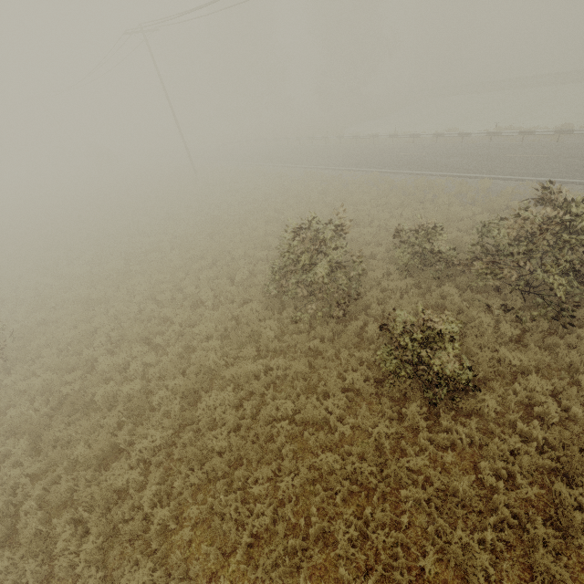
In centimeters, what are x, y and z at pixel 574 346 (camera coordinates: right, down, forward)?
(715, 137, 739)

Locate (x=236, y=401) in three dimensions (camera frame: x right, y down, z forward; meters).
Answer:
(-1.51, 2.98, 7.99)

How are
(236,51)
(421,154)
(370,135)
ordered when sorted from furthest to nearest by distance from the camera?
(236,51), (370,135), (421,154)

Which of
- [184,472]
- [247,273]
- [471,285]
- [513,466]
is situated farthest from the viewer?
[247,273]

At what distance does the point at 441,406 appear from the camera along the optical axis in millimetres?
6930

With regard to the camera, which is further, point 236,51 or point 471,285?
point 236,51

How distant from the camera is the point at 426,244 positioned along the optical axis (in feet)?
31.8

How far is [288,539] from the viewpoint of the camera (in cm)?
531

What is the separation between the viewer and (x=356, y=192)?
1866 cm

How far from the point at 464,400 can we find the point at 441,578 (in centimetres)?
357

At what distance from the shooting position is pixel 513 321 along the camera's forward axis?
28.7 feet

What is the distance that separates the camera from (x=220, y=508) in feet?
20.2

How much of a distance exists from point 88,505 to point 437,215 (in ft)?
53.1

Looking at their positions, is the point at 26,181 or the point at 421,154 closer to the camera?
the point at 421,154

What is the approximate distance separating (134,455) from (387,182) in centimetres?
1859

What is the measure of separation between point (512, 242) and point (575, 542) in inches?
256

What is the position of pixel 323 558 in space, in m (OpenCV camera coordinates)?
(0.57, 4.81, 5.26)

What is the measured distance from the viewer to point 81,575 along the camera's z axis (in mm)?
5445

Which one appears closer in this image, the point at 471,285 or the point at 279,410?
the point at 279,410
